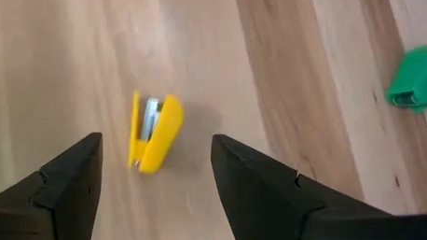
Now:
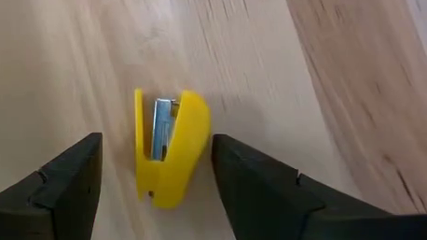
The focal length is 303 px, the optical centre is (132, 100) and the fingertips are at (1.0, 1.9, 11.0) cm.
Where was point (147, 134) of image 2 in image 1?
[139, 124]
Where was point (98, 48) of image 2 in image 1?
[110, 62]
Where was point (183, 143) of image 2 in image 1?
[163, 130]
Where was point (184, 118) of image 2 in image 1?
[165, 113]
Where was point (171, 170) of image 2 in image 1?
[153, 147]
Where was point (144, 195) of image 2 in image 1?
[133, 163]
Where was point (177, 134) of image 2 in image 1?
[160, 124]
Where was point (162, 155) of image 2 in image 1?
[148, 137]
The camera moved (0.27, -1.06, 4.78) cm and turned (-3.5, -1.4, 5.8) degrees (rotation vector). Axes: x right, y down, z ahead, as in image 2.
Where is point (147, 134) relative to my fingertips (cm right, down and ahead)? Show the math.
In image 1: (139, 124)
Lens distortion: small
Corrected for the turn = (139, 124) rotated by (3.5, 1.4, -5.8) degrees = (148, 104)
Parallax in y = 104 - 134 = -30 px
Pixels from centre = 104 - 100 = 4 px
Depth = (focal length · move down - pixels from centre · move ahead) / parallax = (303 · (-1.06) - 4 · 4.78) / (-30) = (-321.18 - 19.12) / (-30) = -340.3 / (-30) = 11.3 cm
Right of the camera = (x - centre x) · depth / focal length = (147 - 132) · 11.3 / 303 = 0.6 cm
Down from the camera = (y - centre y) · depth / focal length = (134 - 100) · 11.3 / 303 = 1.3 cm
Offset = (right, down, depth) - fingertips = (0.6, 1.3, 11.3) - (1.0, 1.9, 11.0) = (-0.4, -0.6, 0.3) cm
Would closing now pinch that exact spot? maybe
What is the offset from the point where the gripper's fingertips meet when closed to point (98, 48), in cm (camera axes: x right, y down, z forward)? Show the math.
In image 1: (110, 62)
Lens distortion: small
Corrected for the turn = (110, 62) rotated by (3.5, 1.4, -5.8) degrees = (113, 45)
Parallax in x = 113 - 98 = 15 px
Pixels from centre = 113 - 132 = -19 px
Depth = (focal length · move right - pixels from centre · move ahead) / parallax = (303 · 0.27 - (-19) · 4.78) / 15 = (81.81 - (-90.82)) / 15 = 172.63 / 15 = 11.5 cm
Right of the camera = (x - centre x) · depth / focal length = (98 - 132) · 11.5 / 303 = -1.3 cm
Down from the camera = (y - centre y) · depth / focal length = (48 - 100) · 11.5 / 303 = -2.0 cm
Offset = (right, down, depth) - fingertips = (-1.3, -2.0, 11.5) - (1.0, 1.9, 11.0) = (-2.3, -3.9, 0.5) cm
Would closing now pinch that exact spot? no
